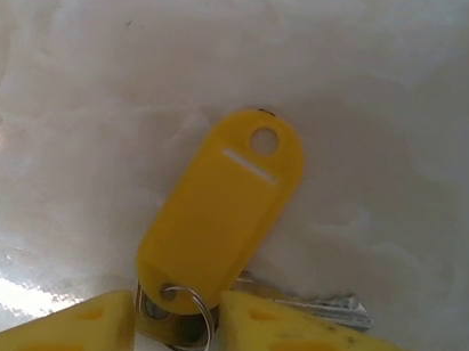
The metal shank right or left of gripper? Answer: Right.
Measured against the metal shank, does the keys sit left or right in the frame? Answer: Left.
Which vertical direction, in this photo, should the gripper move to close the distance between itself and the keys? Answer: Up.
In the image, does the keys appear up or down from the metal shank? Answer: Up.
